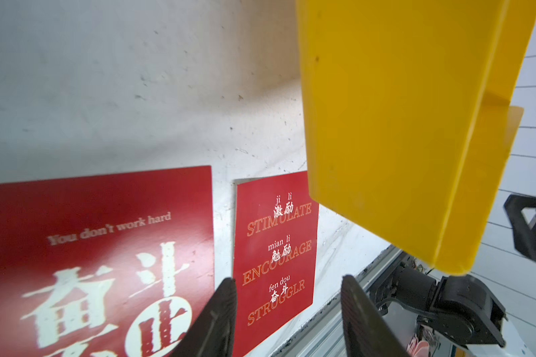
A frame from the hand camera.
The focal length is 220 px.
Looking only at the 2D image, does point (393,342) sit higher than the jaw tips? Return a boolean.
False.
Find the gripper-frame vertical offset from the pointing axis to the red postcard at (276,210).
Down by 3.3 centimeters.
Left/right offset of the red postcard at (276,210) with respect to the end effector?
Left by 0.6 centimeters.
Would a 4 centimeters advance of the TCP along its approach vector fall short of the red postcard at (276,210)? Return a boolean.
True
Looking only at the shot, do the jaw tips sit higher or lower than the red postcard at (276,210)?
Lower.
